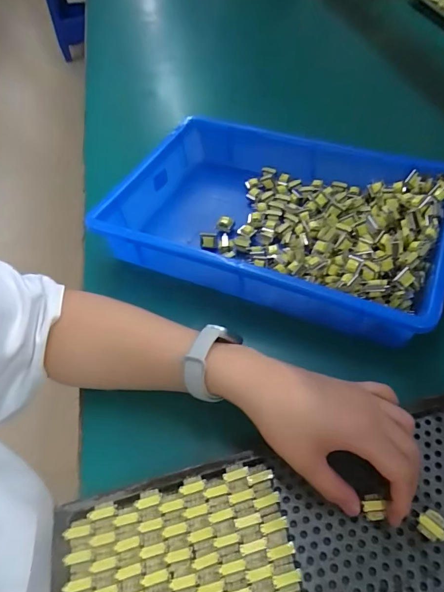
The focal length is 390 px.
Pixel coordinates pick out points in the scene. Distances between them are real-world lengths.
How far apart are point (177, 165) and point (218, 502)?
0.418m

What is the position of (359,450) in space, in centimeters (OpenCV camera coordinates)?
(9.6, 10.8, 25.9)

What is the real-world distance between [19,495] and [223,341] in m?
0.203

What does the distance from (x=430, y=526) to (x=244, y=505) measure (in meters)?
0.135

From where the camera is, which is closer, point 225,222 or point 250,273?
point 250,273

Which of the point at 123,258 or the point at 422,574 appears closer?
the point at 422,574

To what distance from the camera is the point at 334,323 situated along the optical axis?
37.1 cm

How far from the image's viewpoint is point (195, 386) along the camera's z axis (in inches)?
12.12

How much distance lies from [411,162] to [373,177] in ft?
0.155

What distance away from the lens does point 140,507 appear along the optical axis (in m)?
0.292

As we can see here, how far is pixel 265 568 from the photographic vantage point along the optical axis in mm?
257

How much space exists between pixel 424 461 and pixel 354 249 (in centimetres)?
21.5

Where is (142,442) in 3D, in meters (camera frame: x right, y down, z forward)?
(-0.071, 0.134, 0.357)

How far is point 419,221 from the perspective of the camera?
1.285 ft

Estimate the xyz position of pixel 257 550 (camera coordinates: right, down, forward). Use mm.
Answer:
(26, 179, 265)

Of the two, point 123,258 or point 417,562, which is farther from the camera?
point 123,258

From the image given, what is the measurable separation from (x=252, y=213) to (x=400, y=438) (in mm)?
312

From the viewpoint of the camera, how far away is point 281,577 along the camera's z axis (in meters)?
0.253

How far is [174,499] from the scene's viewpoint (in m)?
0.293

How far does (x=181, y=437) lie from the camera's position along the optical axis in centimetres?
35.6

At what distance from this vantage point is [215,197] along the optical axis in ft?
1.755

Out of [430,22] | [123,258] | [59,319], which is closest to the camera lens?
[59,319]

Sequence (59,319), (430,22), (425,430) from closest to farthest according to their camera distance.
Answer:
(425,430)
(59,319)
(430,22)
